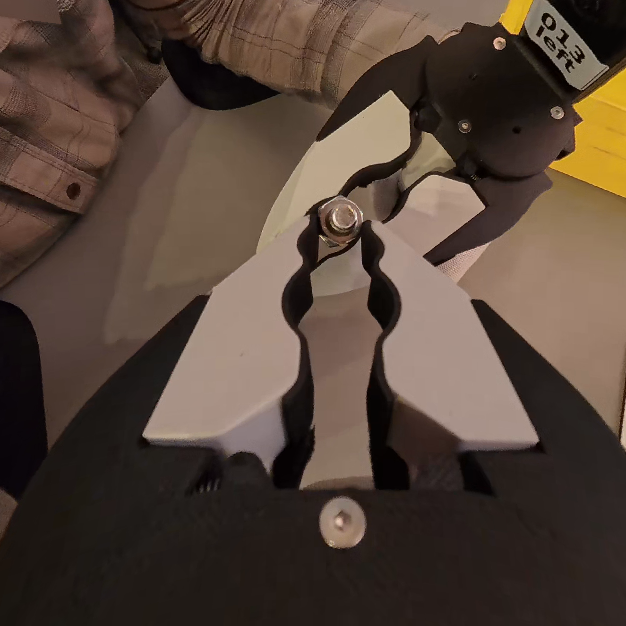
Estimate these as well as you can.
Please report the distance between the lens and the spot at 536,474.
around 0.061 m
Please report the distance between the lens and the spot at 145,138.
around 0.362 m
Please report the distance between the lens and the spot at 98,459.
around 0.067 m
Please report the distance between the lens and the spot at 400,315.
around 0.089 m
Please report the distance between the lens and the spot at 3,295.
around 0.326 m
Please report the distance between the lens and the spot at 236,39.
around 0.305 m
